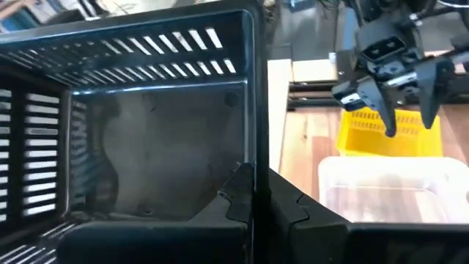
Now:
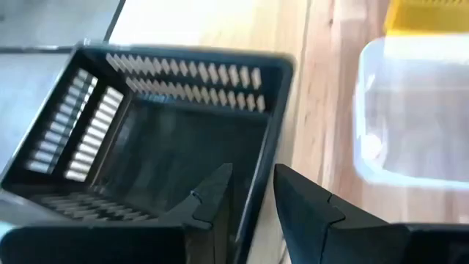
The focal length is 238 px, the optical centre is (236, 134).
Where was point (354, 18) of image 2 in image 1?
[321, 135]
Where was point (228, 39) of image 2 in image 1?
hidden
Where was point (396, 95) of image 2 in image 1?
[351, 192]
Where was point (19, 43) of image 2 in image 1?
hidden
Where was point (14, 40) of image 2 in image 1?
hidden
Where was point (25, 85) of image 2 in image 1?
hidden
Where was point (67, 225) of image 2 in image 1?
on the gripper
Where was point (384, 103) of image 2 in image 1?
[343, 198]
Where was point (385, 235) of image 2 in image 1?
on the gripper
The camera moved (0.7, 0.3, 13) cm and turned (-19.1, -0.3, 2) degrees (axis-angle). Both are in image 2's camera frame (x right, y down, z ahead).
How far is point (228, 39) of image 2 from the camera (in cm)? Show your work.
Same point in image 1: hidden, so can't triangulate
Depth: about 39.6 cm
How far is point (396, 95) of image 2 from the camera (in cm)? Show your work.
Same point in image 1: (351, 192)
Lens distortion: small
Corrected for the turn = (351, 192) rotated by (19.1, 0.3, -2) degrees = (351, 108)
Disparity in x = 351 - 396 = -45 px
Pixels from centre = 351 - 236 = 115 px
Depth = (focal length * move right - pixels from centre * move ahead) / disparity = (238 * 0.7 - 115 * 13) / (-45) = (166.6 - 1495) / (-45) = -1328.4 / (-45) = 29.5 cm
